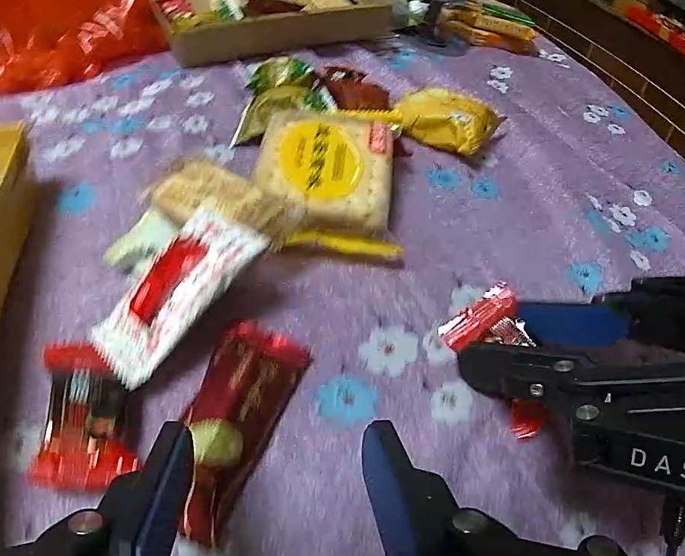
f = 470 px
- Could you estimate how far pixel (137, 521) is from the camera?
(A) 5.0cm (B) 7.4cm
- (B)
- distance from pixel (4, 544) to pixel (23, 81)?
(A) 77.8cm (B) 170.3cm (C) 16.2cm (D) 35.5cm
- (D)
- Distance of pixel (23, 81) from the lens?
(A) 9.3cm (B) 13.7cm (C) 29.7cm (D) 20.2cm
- (C)
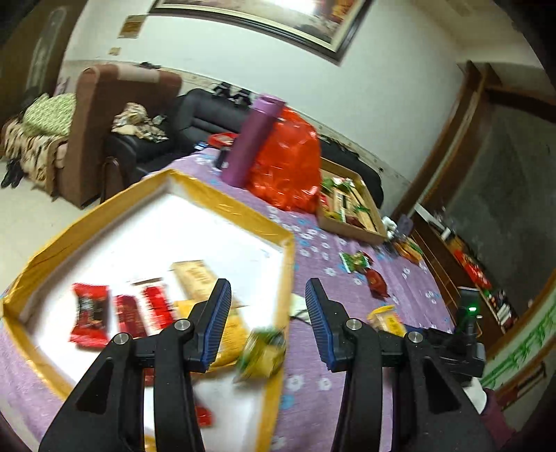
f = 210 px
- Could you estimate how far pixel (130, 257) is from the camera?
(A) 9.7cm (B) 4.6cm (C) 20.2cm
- (C)
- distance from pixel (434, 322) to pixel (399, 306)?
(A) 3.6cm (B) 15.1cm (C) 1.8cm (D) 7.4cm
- (B)
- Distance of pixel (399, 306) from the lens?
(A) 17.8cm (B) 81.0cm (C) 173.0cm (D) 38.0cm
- (D)
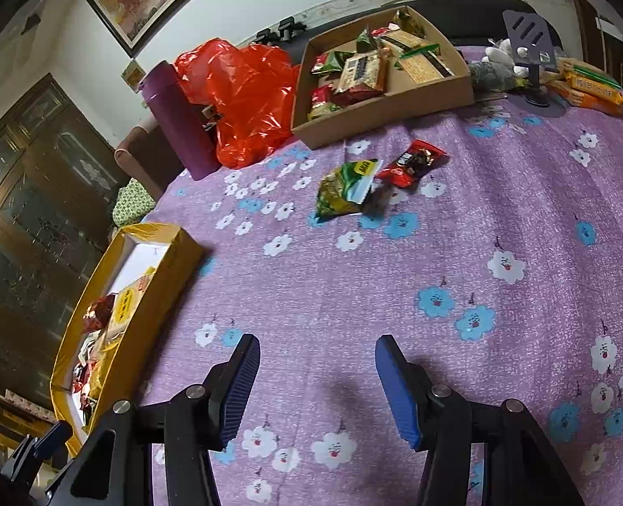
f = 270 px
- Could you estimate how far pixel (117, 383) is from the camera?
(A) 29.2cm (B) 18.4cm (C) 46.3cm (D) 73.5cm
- (B)
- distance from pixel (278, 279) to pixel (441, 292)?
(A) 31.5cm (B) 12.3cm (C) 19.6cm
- (B)
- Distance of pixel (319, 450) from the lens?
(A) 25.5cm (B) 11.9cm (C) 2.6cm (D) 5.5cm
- (B)
